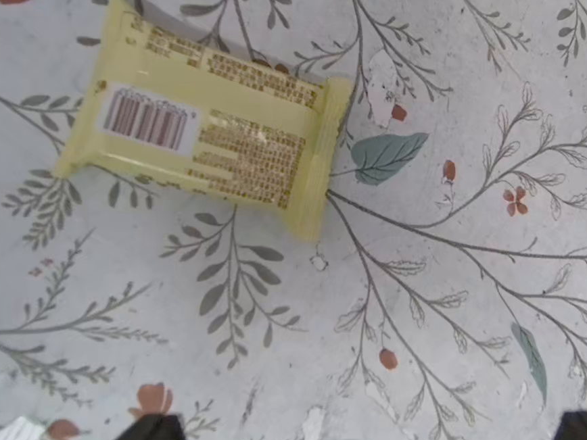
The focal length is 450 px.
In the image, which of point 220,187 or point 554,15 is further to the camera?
point 554,15

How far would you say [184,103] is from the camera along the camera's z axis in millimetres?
142

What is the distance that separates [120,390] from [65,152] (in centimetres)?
6.9

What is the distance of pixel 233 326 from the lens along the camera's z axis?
6.30 inches

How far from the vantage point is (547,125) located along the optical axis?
0.174m

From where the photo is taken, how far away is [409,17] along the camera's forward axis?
16.6 cm

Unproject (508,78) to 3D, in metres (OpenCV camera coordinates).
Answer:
(0.089, -0.055, 0.171)

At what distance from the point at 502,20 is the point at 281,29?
0.091m

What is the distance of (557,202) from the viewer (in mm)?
175

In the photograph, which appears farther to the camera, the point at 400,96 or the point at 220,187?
the point at 400,96

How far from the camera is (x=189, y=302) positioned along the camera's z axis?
0.159 meters

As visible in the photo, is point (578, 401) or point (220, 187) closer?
point (220, 187)

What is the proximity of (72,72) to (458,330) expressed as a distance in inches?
6.13

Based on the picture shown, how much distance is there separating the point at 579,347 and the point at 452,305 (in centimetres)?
6.2

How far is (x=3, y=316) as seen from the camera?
0.153m

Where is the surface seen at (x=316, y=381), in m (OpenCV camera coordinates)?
(0.009, 0.052, 0.163)

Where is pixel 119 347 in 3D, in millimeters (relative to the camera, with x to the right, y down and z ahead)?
(-51, 36, 157)

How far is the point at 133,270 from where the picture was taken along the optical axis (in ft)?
0.514

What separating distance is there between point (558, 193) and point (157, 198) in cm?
15.5

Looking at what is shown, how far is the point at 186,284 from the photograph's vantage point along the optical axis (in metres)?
0.158

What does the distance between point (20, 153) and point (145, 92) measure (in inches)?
1.67
